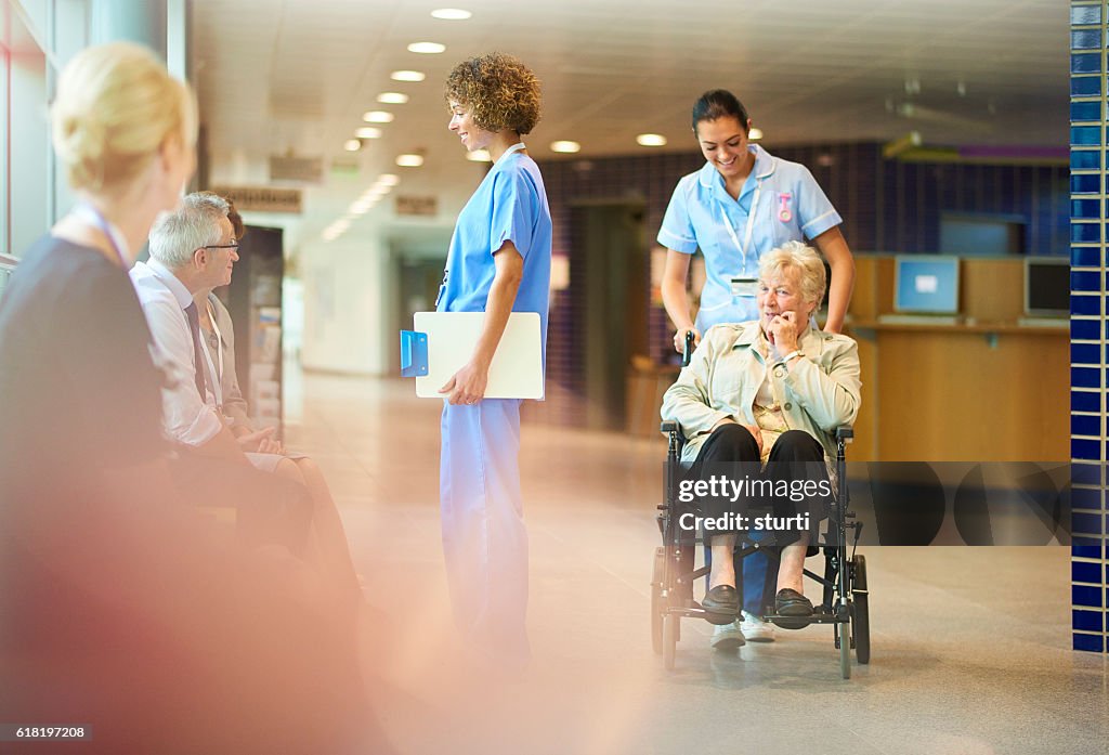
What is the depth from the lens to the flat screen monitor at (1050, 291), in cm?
1543.7
